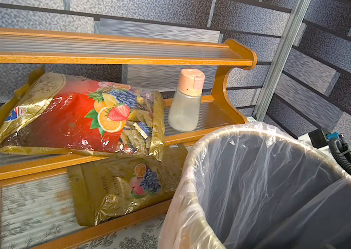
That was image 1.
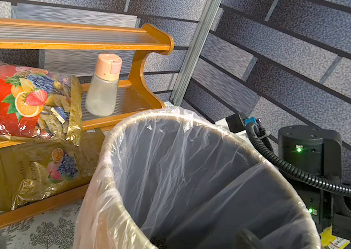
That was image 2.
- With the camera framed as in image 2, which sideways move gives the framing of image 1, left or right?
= left
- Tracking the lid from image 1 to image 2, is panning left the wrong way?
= no
